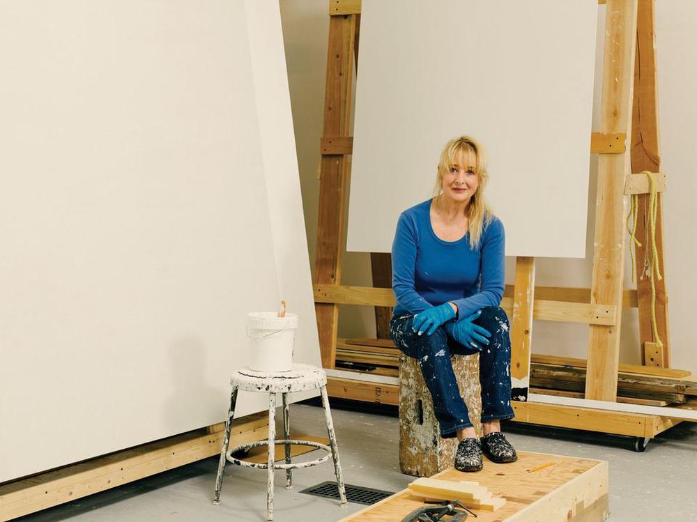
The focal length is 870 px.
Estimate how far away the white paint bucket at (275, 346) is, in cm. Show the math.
Edges: (272, 311), (272, 373)
True size ≈ 20.5 cm
Size in pixels = 373 - 311 = 62 px
Distance = focal length × true size / size in pixels = 870 × 20.5 / 62 = 287.7 cm
